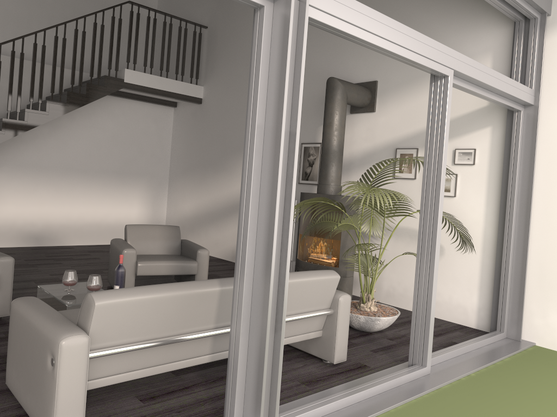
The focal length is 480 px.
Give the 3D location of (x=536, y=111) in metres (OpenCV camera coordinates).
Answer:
(2.38, -0.73, 4.46)

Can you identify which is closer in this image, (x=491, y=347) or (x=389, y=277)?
(x=491, y=347)

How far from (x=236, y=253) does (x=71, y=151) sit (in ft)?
22.0

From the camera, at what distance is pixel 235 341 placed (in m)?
2.39

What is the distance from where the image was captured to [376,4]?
599 centimetres

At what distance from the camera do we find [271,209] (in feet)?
7.63

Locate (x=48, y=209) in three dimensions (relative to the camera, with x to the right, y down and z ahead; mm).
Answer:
(-3841, 334, 8037)

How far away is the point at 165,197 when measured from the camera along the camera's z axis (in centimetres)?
950

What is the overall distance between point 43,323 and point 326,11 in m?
2.13

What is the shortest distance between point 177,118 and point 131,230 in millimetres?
4227

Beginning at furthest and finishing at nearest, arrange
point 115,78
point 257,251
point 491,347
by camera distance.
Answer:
point 115,78, point 491,347, point 257,251

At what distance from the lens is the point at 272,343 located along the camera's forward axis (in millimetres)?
2405

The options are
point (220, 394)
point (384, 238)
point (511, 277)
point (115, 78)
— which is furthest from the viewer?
point (115, 78)

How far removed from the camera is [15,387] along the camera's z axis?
2594 mm

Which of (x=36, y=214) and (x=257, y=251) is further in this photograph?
(x=36, y=214)

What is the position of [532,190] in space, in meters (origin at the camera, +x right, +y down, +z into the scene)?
(2.35, 0.01, 4.45)

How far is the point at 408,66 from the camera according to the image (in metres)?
5.61

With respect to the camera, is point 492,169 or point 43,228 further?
point 43,228

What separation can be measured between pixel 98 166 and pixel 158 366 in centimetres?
657

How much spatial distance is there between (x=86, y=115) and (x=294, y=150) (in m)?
6.99

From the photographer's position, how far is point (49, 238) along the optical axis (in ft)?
26.5

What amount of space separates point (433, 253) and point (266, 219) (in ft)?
5.36

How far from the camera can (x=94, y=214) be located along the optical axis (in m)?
8.57
